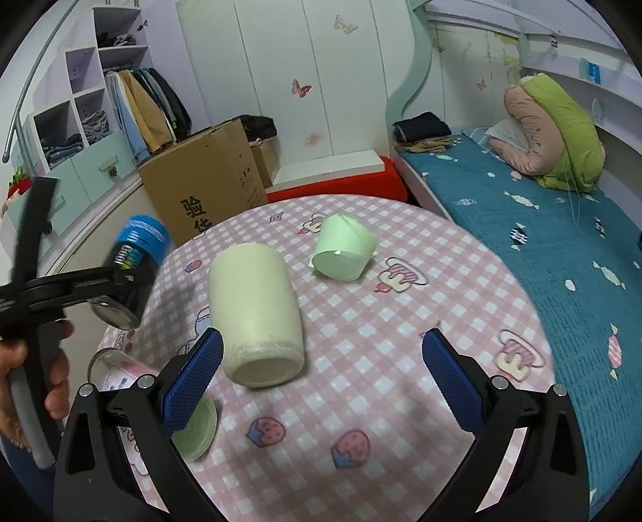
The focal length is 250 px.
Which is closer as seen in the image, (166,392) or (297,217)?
(166,392)

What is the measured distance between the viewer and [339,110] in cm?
132.9

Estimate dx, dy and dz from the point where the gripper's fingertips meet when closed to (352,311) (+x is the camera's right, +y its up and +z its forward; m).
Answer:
(0.029, -0.010, 0.100)

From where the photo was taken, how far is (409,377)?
0.550 ft

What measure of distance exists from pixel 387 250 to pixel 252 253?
0.510 ft

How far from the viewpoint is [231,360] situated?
14.6 centimetres

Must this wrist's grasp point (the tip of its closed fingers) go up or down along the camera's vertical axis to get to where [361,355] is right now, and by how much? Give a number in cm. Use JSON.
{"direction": "down", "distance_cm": 4.2}

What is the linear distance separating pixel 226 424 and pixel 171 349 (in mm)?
121

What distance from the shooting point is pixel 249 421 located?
0.538ft

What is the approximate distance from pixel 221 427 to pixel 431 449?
16.5cm

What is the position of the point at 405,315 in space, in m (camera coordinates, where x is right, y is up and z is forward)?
(0.077, -0.049, 0.211)

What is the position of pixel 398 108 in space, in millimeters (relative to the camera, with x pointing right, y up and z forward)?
(484, 954, 1279)

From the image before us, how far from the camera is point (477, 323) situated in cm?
18.3

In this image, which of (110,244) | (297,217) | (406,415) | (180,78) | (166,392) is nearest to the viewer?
(166,392)

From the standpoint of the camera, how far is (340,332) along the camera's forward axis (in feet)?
0.70

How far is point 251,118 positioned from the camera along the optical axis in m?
1.20

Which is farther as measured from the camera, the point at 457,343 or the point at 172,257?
the point at 172,257

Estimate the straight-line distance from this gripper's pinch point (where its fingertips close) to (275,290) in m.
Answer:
0.07

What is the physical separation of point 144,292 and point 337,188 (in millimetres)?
1207

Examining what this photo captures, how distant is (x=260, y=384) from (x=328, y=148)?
156.8 centimetres

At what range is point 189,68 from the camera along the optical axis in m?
1.02

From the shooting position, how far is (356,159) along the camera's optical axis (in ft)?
4.54

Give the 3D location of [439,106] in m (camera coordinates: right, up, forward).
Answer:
(0.779, 1.012, 1.248)

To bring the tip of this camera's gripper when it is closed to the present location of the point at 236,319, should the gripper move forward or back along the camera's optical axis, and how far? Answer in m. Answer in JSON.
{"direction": "forward", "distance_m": 0.033}

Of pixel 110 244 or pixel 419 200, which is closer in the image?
pixel 110 244

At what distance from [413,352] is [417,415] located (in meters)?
0.05

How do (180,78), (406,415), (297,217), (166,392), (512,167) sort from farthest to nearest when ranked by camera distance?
(180,78)
(512,167)
(297,217)
(406,415)
(166,392)
